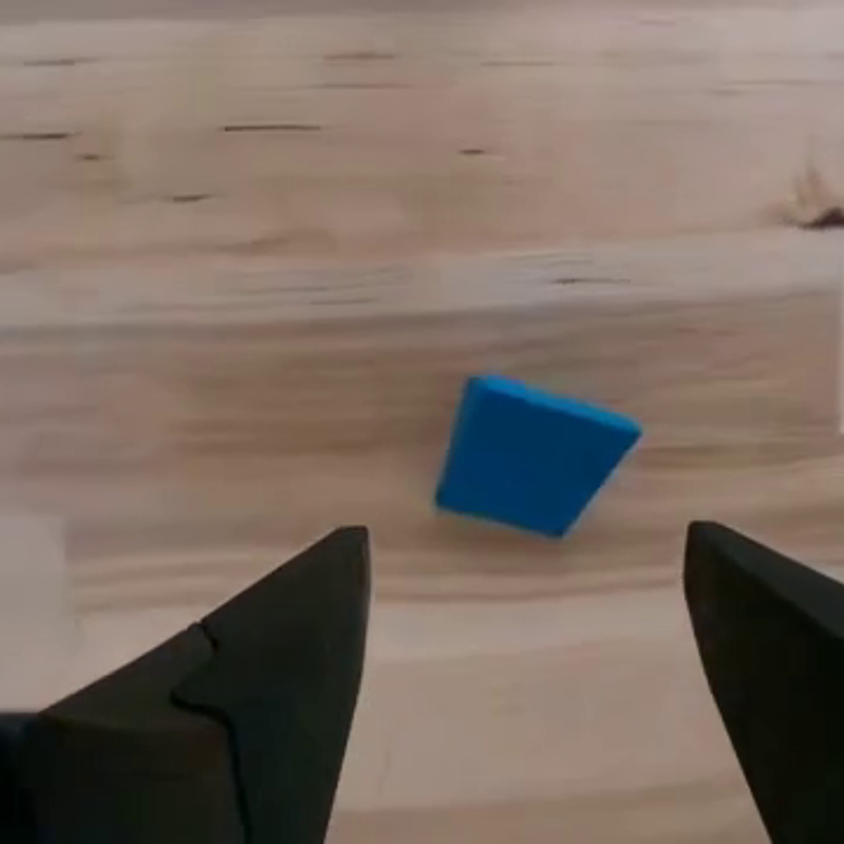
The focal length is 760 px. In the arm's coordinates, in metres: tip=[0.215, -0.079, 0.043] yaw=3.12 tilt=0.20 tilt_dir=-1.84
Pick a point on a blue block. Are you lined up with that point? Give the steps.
Blue block: pixel (540, 446)
Where the gripper would land: (508, 477)
Offset right in the image ~ 0.006 m
Offset up in the image ~ 0.007 m
Image right, in the arm's axes = (cos(yaw), sin(yaw)) = (cos(3.12), sin(3.12)) = (-1.000, 0.022)
Image up, in the arm's axes = (-sin(yaw), cos(yaw)) = (-0.022, -1.000)
Move = offset right * image right + offset up * image up = 0.006 * (-1.000, 0.022) + 0.007 * (-0.022, -1.000) = (-0.006, -0.007) m
Target = tip + move = (0.215, -0.079) + (-0.006, -0.007) = (0.209, -0.086) m
Distance to move = sqrt((-0.006)**2 + (-0.007)**2) = 0.009 m
Lined up (within 0.02 m)? 0.009 < 0.02, so yes
